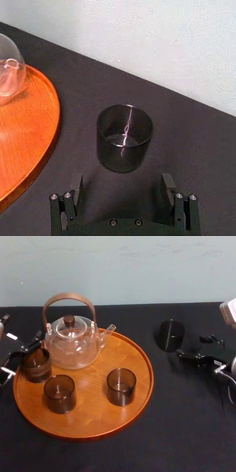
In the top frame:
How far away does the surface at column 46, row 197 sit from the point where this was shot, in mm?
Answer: Around 212 mm.
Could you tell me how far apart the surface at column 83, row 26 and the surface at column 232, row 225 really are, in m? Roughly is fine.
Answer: Around 0.41 m.
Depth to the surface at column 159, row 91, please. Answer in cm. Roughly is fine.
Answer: Around 36 cm.
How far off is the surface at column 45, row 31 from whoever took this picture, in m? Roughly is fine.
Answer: Around 0.47 m.
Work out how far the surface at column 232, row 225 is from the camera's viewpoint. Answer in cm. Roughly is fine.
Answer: Around 21 cm.
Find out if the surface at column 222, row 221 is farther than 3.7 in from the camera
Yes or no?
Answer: Yes.
